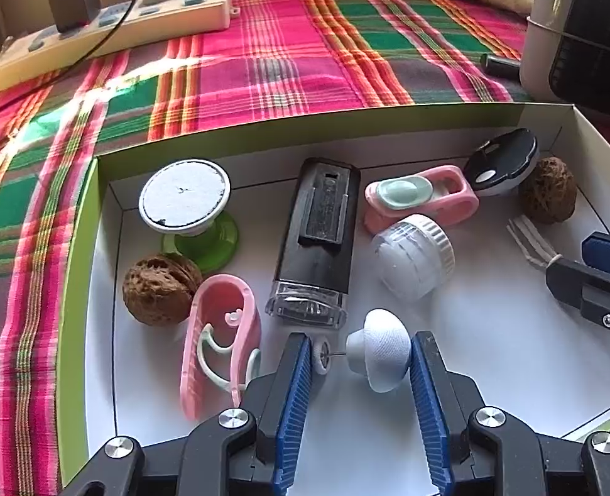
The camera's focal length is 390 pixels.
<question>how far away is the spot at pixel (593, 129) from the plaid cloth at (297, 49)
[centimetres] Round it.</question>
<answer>21 centimetres</answer>
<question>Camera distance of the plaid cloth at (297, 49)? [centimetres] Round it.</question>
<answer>26 centimetres</answer>
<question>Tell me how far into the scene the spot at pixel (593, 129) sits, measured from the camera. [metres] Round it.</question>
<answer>0.15 metres</answer>
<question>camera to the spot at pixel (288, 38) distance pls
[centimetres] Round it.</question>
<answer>28 centimetres</answer>
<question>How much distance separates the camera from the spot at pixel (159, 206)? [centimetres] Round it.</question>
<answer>13 centimetres</answer>
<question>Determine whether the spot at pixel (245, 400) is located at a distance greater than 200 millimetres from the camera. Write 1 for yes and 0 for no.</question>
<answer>0</answer>
